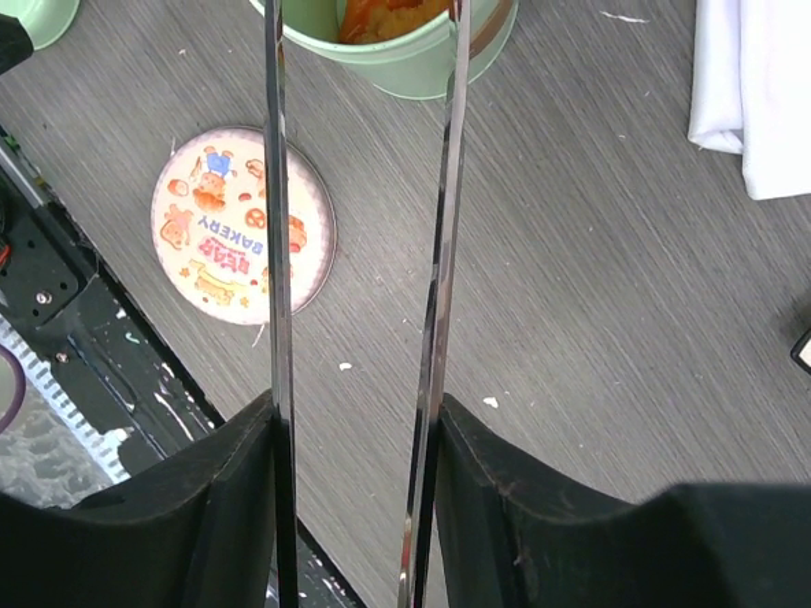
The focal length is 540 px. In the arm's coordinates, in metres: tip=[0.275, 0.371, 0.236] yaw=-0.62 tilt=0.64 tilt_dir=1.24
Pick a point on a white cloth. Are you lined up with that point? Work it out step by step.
White cloth: pixel (755, 97)
Where the gripper would land if lowered straight down: (432, 276)
Error right in the image ≈ 0.164 m
Error up in the image ≈ 0.102 m
Image right, in the arm's axes = (cos(yaw), sin(yaw)) = (cos(-0.62), sin(-0.62)) = (0.814, -0.581)
Image up, in the arm's axes = (-sin(yaw), cos(yaw)) = (0.581, 0.814)
Move = error right × image right + error up × image up = 0.164 × (0.814, -0.581) + 0.102 × (0.581, 0.814) = (0.193, -0.012) m
New position = tip + move = (0.275, 0.371) + (0.193, -0.012) = (0.468, 0.359) m
Distance to move = √(0.193² + (-0.012)²) = 0.193 m
Lined up (within 0.02 m)? 0.193 ≥ 0.02, so no
